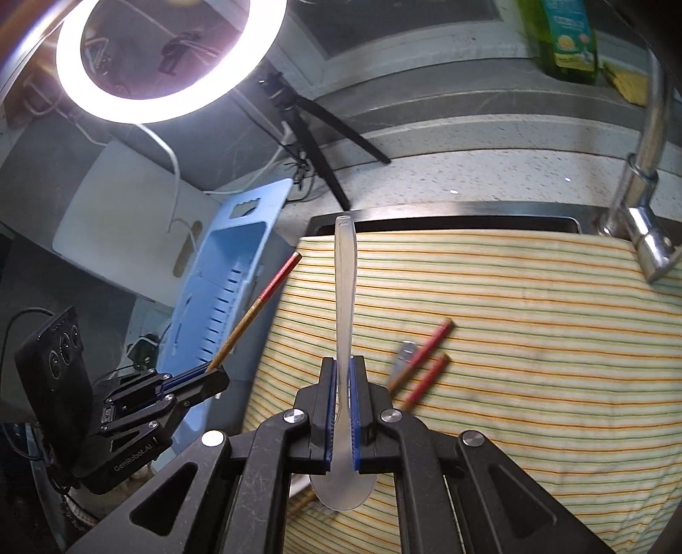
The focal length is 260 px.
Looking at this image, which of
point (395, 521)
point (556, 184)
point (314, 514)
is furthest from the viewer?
point (556, 184)

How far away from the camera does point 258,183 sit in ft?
1.50

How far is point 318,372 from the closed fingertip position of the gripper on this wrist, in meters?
0.12

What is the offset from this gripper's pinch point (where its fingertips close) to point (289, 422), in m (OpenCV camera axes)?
(-0.018, 0.003, -0.054)

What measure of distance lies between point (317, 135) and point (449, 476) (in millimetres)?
417

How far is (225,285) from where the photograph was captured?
1.342ft

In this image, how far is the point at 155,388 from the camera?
163 millimetres

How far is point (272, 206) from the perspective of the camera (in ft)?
0.96

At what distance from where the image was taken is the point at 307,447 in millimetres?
70

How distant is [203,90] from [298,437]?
0.32 metres

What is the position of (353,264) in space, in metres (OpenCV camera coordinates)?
(0.005, -0.016, 0.133)

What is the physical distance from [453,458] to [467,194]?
0.28 metres

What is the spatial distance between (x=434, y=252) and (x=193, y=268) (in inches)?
13.57

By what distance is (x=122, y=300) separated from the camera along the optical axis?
597 millimetres

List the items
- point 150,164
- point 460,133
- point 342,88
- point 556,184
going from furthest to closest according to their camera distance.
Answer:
point 150,164 > point 342,88 > point 460,133 > point 556,184

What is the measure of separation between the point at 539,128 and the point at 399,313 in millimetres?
286

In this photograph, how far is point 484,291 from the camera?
7.40 inches

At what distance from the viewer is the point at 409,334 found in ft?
0.69

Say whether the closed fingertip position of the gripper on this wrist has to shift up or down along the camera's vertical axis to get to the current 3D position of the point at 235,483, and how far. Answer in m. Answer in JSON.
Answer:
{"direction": "down", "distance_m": 0.020}

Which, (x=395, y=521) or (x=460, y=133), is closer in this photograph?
(x=395, y=521)

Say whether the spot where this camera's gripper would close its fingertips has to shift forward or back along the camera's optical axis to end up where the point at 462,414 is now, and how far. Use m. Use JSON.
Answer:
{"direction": "forward", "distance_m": 0.035}

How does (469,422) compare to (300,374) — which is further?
(300,374)

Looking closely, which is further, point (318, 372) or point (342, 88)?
point (342, 88)

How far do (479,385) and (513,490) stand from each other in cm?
13.4

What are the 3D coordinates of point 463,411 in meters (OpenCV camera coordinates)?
(0.087, 0.084, 0.165)

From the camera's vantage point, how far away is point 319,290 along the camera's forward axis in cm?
27.3

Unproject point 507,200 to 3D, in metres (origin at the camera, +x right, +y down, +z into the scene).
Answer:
(0.181, -0.106, 0.236)
